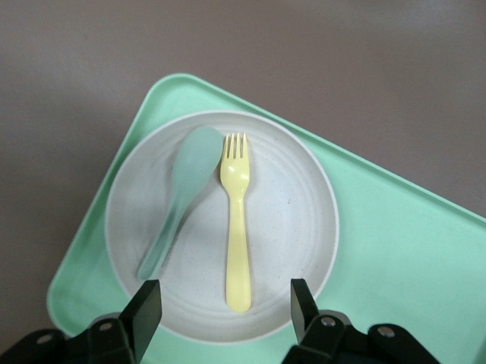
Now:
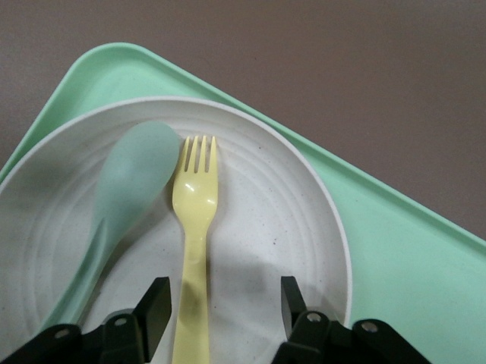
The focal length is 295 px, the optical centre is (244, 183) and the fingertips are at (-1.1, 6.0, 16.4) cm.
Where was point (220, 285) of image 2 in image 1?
[254, 231]
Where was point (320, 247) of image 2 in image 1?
[319, 203]
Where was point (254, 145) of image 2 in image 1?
[272, 137]
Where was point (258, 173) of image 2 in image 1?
[275, 156]
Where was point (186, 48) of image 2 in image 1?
[221, 71]
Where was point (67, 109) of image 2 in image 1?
[146, 122]
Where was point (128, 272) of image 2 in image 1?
[195, 225]
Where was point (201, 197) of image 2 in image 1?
[239, 174]
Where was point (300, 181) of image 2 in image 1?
[303, 160]
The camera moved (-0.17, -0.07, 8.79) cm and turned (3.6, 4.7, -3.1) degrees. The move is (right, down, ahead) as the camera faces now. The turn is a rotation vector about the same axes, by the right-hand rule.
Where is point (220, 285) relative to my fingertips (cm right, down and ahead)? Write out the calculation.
In image 1: (254, 231)
Lens distortion: small
Without the rotation = (254, 231) rotated by (-3.6, -4.7, 3.1) degrees = (227, 250)
Parallax in y = 250 − 285 = -35 px
Pixels from centre = 250 − 183 = 67 px
Depth = (focal length × move down − pixels from centre × move ahead) ÷ parallax = (295 × (-0.07) − 67 × 8.79) ÷ (-35) = (-20.65 − 588.93) ÷ (-35) = -609.58 ÷ (-35) = 17.4 cm
Right of the camera = (x − centre x) × depth ÷ focal length = (220 − 244) × 17.4 ÷ 295 = -1.4 cm
Down from the camera = (y − centre y) × depth ÷ focal length = (285 − 183) × 17.4 ÷ 295 = 6.0 cm
Offset = (right, down, depth) − fingertips = (-1.4, 6.0, 17.4) − (-1.1, 6.0, 16.4) = (-0.3, 0.0, 1.0) cm
Between the fingers? maybe
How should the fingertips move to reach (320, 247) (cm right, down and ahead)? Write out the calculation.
In image 1: (319, 203)
Lens distortion: small
Without the rotation = (319, 203) rotated by (-3.6, -4.7, 3.1) degrees = (292, 225)
Parallax in x = 292 − 320 = -28 px
Pixels from centre = 292 − 244 = 48 px
Depth = (focal length × move right − pixels from centre × move ahead) ÷ parallax = (295 × (-0.17) − 48 × 8.79) ÷ (-28) = (-50.15 − 421.92) ÷ (-28) = -472.07 ÷ (-28) = 16.9 cm
Right of the camera = (x − centre x) × depth ÷ focal length = (320 − 244) × 16.9 ÷ 295 = 4.4 cm
Down from the camera = (y − centre y) × depth ÷ focal length = (247 − 183) × 16.9 ÷ 295 = 3.7 cm
Offset = (right, down, depth) − fingertips = (4.4, 3.7, 16.9) − (-1.1, 6.0, 16.4) = (5.5, -2.3, 0.5) cm
Between the fingers? no
